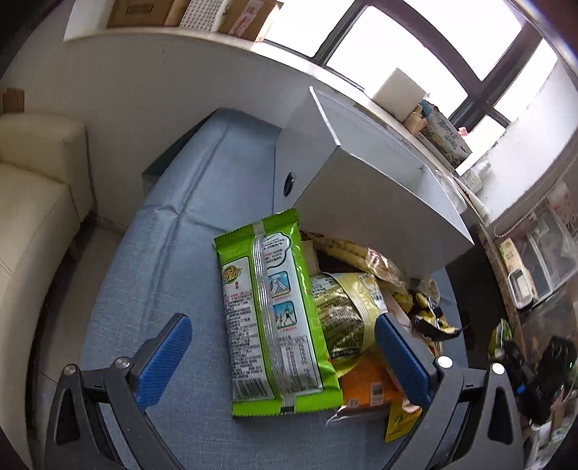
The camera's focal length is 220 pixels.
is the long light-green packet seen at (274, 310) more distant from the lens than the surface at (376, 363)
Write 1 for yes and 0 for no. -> 0
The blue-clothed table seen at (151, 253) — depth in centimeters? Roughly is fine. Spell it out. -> Sixteen centimetres.
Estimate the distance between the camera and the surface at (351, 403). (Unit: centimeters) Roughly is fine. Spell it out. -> Fifteen centimetres.
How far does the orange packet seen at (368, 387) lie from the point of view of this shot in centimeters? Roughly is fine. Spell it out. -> Sixteen centimetres.
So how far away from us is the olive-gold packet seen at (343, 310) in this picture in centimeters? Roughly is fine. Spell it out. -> Fifteen centimetres.
